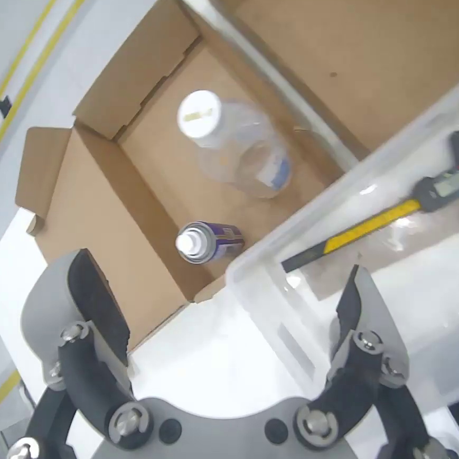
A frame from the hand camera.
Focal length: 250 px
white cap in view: Yep.
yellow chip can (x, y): No yellow chip can visible.
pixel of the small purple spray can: (207, 242)
